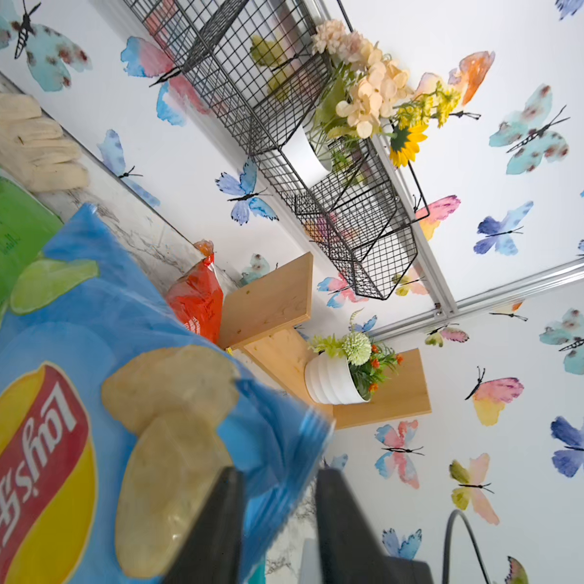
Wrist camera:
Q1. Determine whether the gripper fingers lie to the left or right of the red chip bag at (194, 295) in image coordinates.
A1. Right.

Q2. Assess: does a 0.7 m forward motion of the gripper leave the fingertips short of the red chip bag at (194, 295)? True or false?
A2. False.

